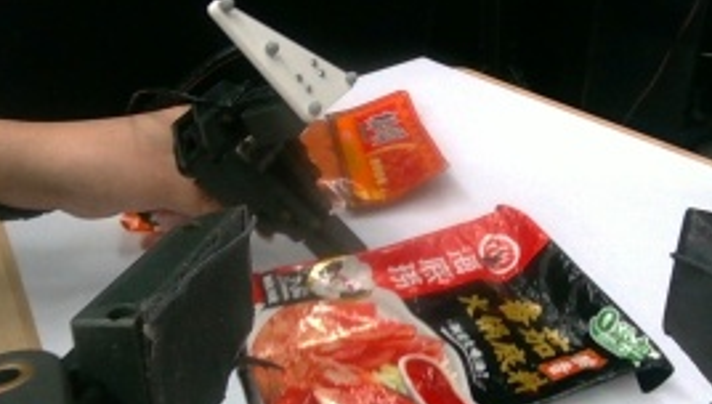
Q1. Looking at this photo, what's the depth of the spot at pixel (123, 261)?
A1. approximately 431 mm

Q2. Looking at this photo, what's the depth of the spot at pixel (577, 97)?
A2. approximately 1578 mm

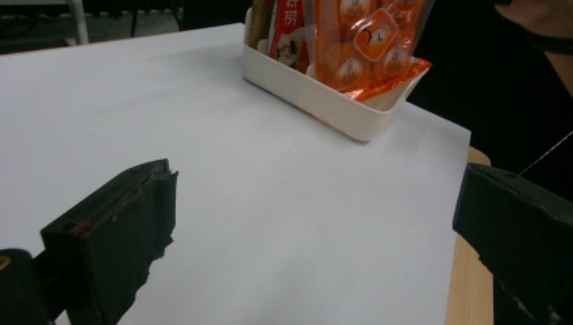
Q3. Looking at this photo, what's the depth of the spot at pixel (293, 16)?
A3. approximately 373 mm

Q4. Looking at this photo, what's the depth of the spot at pixel (110, 57)?
A4. approximately 380 mm

